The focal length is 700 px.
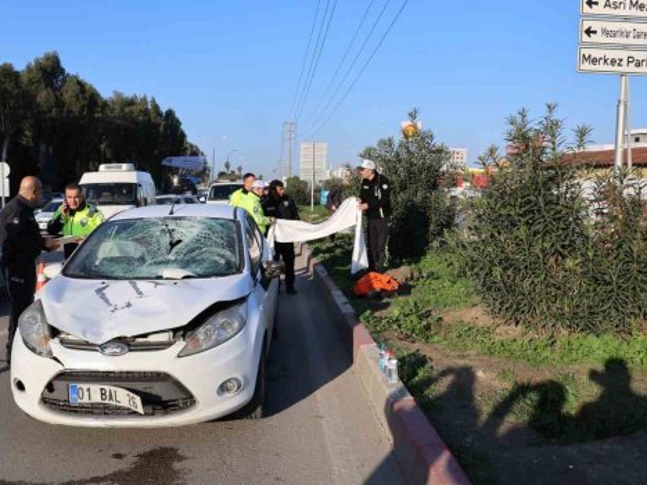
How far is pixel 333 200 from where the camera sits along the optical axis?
17166 mm

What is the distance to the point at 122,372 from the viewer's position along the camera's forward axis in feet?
13.7

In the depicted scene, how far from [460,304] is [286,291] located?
12.2 feet

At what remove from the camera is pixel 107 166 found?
2219 cm

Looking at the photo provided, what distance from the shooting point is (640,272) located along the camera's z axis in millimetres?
6232

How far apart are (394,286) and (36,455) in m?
5.74

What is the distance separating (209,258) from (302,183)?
43.0 metres

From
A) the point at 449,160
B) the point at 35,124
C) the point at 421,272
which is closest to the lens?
the point at 421,272

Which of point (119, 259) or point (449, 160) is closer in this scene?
point (119, 259)

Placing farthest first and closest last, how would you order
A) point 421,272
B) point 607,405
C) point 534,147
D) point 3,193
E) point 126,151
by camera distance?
point 126,151 > point 3,193 > point 421,272 > point 534,147 > point 607,405

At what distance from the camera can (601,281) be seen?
6.31m

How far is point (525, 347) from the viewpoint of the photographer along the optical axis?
6.34 meters

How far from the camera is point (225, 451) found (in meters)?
4.51

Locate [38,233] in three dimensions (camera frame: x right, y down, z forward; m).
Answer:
(-2.77, -0.09, 6.58)

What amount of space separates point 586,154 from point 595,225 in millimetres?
789

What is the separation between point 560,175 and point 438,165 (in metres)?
6.84

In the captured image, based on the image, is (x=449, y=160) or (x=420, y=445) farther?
(x=449, y=160)

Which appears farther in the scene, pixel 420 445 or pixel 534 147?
pixel 534 147

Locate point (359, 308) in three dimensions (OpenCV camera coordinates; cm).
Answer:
(45, 82, 875)

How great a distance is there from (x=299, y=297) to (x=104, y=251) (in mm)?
5460

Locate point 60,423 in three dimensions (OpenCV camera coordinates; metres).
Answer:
(-1.66, 1.14, 4.29)

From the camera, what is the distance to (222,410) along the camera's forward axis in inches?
174

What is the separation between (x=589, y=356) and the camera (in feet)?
19.6
